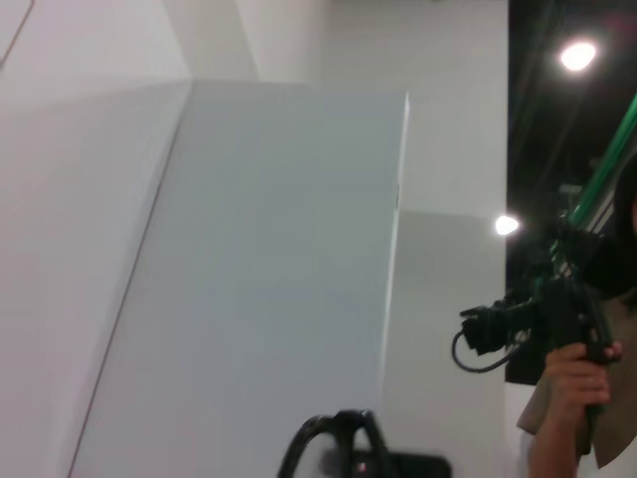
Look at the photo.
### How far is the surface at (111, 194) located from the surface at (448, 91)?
1.70 m

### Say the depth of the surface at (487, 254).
1.88 m

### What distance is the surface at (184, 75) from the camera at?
1.07 m

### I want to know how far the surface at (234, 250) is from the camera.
0.92 m

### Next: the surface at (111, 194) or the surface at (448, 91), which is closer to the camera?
the surface at (111, 194)

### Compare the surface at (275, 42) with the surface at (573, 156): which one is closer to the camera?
the surface at (275, 42)

